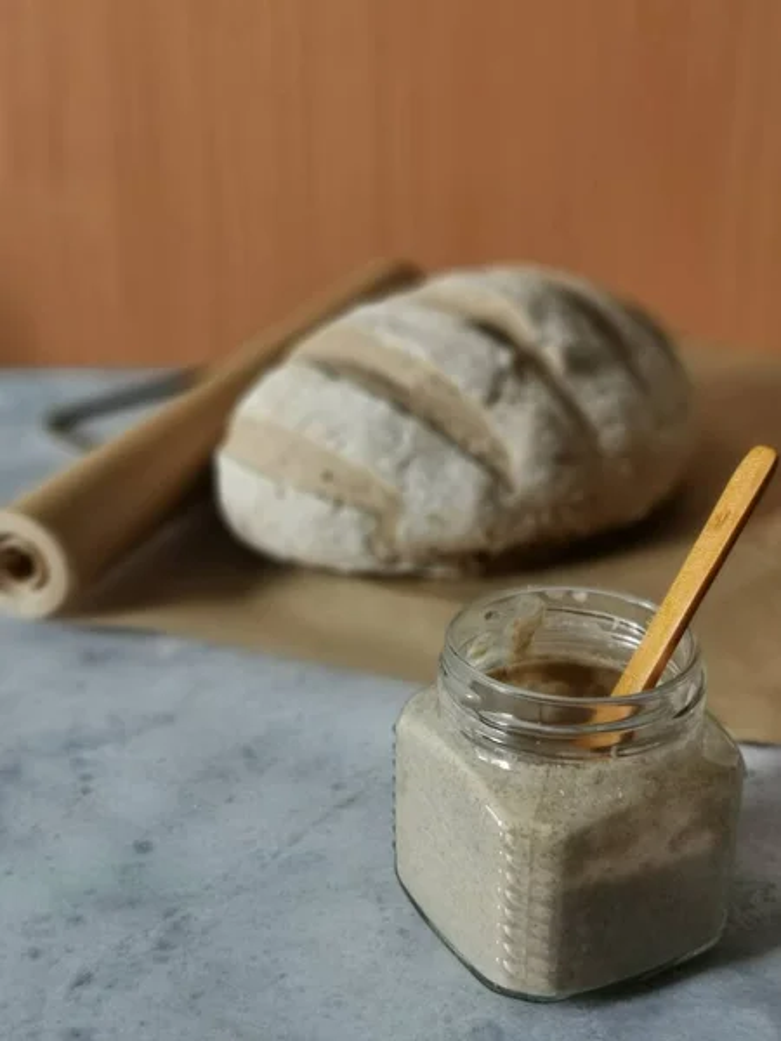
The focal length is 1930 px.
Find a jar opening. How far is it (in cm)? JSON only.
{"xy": [571, 642], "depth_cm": 48.2}
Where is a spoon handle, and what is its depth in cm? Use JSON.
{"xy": [698, 571], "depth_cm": 43.7}
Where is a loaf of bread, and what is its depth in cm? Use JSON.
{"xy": [459, 427], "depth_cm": 66.2}
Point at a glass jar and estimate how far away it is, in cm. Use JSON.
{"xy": [564, 800], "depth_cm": 42.9}
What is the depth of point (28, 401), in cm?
87.5
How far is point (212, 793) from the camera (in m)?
0.53
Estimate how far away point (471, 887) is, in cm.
44.7
